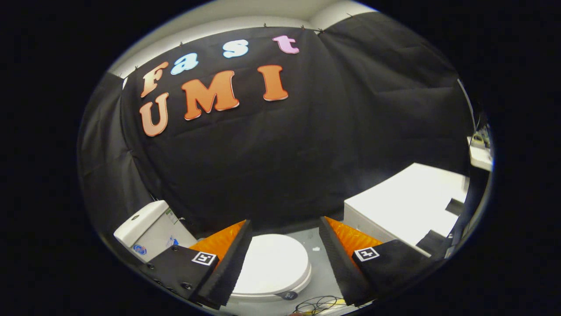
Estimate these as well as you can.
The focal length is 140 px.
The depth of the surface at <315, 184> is one hundred fifteen centimetres.
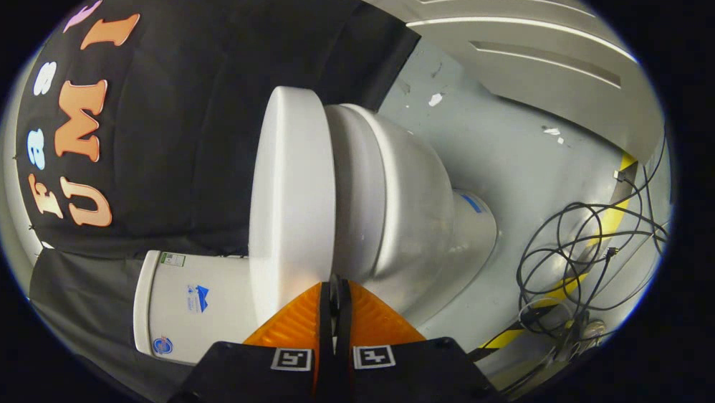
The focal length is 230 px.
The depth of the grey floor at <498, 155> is fifty-two centimetres.
